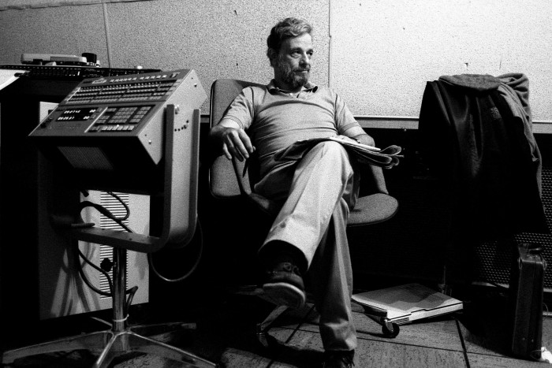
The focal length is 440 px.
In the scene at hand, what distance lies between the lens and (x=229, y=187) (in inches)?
59.8

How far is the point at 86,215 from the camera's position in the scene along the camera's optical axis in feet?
4.71

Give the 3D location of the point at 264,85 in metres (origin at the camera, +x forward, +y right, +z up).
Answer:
(1.85, -0.05, 0.41)

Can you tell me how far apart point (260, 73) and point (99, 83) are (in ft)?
3.06

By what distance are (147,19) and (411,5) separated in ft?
4.01

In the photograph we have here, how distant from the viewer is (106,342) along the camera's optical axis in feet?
3.81

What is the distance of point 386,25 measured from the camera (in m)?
1.90

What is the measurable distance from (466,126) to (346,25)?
74 cm

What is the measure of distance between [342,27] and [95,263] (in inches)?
54.6

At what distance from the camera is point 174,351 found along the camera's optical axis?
1119mm

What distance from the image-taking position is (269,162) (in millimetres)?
1571

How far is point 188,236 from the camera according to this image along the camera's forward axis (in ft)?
3.79

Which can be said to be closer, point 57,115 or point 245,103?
point 57,115

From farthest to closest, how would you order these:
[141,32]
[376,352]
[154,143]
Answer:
[141,32], [376,352], [154,143]

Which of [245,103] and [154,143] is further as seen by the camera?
[245,103]

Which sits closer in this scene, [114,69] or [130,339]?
[130,339]

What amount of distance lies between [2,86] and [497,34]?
184cm

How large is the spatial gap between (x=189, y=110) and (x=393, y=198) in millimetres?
809

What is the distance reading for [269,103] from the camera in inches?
68.0

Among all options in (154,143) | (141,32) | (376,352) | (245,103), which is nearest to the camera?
(154,143)

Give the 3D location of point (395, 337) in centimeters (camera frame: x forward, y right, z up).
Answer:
(147, 40, -51)

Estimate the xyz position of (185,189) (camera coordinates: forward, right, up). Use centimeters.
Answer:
(111, -23, -1)

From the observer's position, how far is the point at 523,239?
1.83 m
